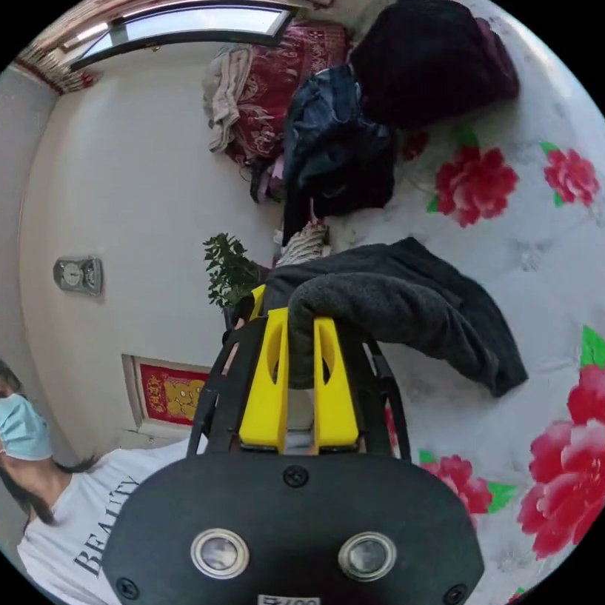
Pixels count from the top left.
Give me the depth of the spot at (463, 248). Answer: ~0.3 meters
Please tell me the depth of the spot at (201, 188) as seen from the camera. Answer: ~1.5 meters
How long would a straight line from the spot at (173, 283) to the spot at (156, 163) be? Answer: ~1.1 meters
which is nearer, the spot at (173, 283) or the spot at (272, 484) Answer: the spot at (272, 484)
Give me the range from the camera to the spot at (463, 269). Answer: ~0.3 meters
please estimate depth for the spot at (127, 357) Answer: ~1.6 meters
